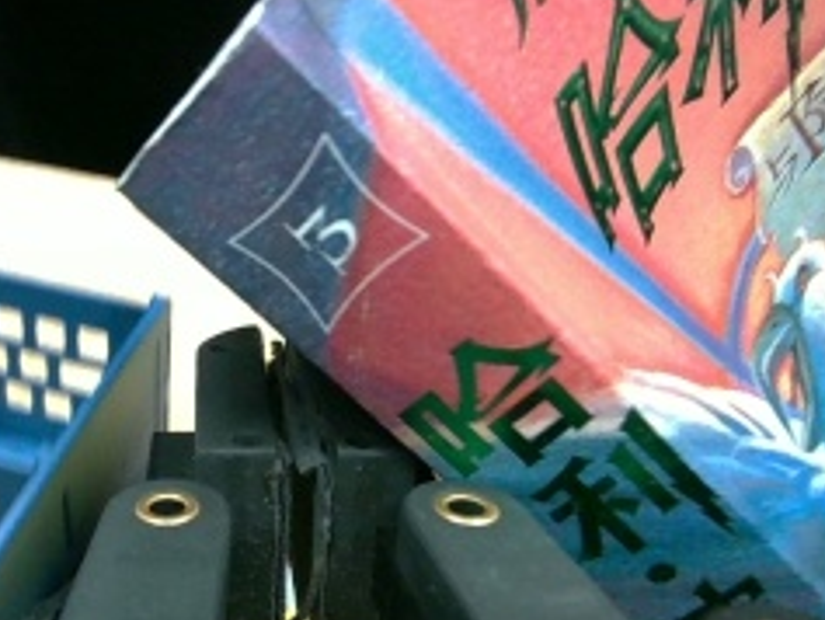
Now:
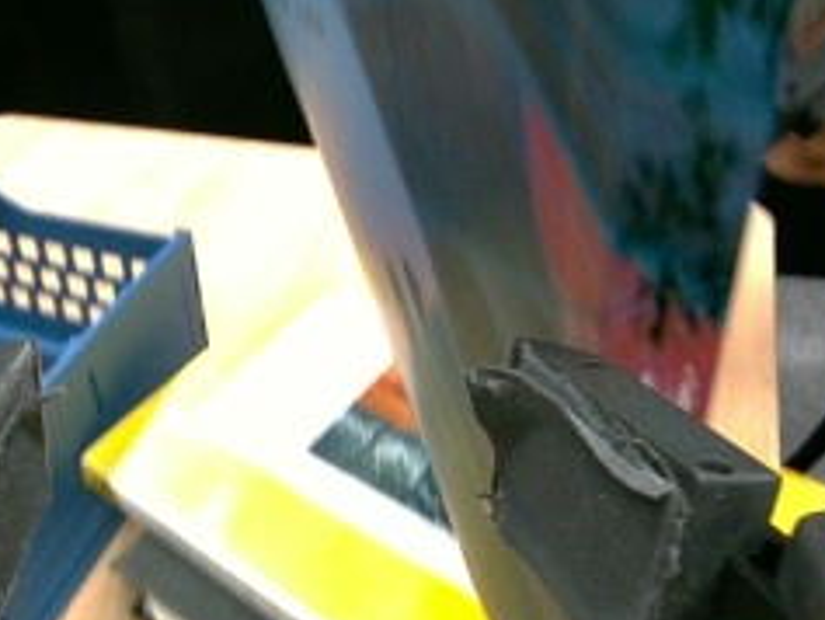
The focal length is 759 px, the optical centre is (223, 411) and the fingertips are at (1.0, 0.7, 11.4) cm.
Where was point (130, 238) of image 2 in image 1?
[88, 303]
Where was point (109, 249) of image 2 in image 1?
[49, 313]
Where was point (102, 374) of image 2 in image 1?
[75, 492]
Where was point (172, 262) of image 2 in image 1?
[149, 338]
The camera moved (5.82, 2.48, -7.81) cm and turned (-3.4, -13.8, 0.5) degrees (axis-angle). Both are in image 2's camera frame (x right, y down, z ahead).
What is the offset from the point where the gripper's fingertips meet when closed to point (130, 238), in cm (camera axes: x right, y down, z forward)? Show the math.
Match in image 1: (88, 303)
Lens distortion: small
With the camera's turn undone = (88, 303) rotated by (3.4, 13.8, -0.5) degrees = (271, 259)
Parallax in x = 271 - 130 = 141 px
Pixels from centre = 271 - 223 = 48 px
Depth = (focal length · move right - pixels from centre · move ahead) / parallax = (759 · 5.82 - 48 · (-7.81)) / 141 = (4417.38 - (-374.88)) / 141 = 4792.26 / 141 = 34.0 cm
Right of the camera = (x - centre x) · depth / focal length = (130 - 223) · 34.0 / 759 = -4.2 cm
Down from the camera = (y - centre y) · depth / focal length = (238 - 411) · 34.0 / 759 = -7.7 cm
From the fingertips = (right, down, depth) - fingertips = (-4.2, -7.7, 34.0) - (1.0, 0.7, 11.4) = (-5.2, -8.4, 22.6) cm
Between the fingers? no
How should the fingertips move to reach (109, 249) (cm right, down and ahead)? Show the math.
Match in image 1: (49, 313)
Lens distortion: small
With the camera's turn undone = (49, 313) rotated by (3.4, 13.8, -0.5) degrees = (233, 270)
Parallax in x = 233 - 109 = 124 px
Pixels from centre = 233 - 223 = 10 px
Depth = (focal length · move right - pixels from centre · move ahead) / parallax = (759 · 5.82 - 10 · (-7.81)) / 124 = (4417.38 - (-78.1)) / 124 = 4495.48 / 124 = 36.3 cm
Right of the camera = (x - centre x) · depth / focal length = (109 - 223) · 36.3 / 759 = -5.5 cm
Down from the camera = (y - centre y) · depth / focal length = (249 - 411) · 36.3 / 759 = -7.7 cm
From the fingertips = (right, down, depth) - fingertips = (-5.5, -7.7, 36.3) - (1.0, 0.7, 11.4) = (-6.5, -8.4, 24.9) cm
Between the fingers? no
